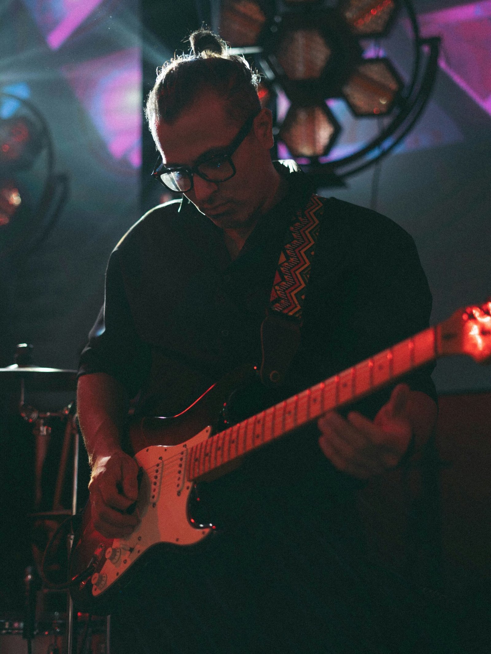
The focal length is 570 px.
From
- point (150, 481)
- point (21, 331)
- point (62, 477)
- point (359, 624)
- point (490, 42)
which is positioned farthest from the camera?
point (21, 331)

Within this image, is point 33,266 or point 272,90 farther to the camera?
point 33,266

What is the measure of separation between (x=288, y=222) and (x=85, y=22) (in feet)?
10.5

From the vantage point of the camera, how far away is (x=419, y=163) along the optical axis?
2934 mm

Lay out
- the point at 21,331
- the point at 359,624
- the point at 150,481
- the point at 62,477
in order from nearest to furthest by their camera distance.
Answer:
the point at 359,624, the point at 150,481, the point at 62,477, the point at 21,331

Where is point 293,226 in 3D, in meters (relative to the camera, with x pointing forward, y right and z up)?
(1.39, 0.12, 0.24)

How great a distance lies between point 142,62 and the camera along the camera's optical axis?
2.46m

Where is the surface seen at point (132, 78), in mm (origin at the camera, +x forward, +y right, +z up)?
(3740, -735, 1619)

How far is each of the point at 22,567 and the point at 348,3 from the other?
271cm

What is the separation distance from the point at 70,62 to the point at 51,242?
122 centimetres

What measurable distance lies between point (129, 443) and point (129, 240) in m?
0.58

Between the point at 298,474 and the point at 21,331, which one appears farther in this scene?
the point at 21,331

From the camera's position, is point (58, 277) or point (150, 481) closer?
point (150, 481)

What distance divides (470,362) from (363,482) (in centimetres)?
165

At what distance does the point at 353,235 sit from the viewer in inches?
52.9

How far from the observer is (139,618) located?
1242mm

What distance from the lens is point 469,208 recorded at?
9.08 feet

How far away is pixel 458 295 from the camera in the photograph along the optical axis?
108 inches

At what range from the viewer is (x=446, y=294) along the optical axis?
277 cm

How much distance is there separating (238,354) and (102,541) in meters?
0.53

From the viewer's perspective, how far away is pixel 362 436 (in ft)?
2.92

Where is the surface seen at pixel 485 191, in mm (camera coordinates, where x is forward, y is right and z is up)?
(2732, 1142, 645)

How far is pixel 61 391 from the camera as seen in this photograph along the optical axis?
2.19 m
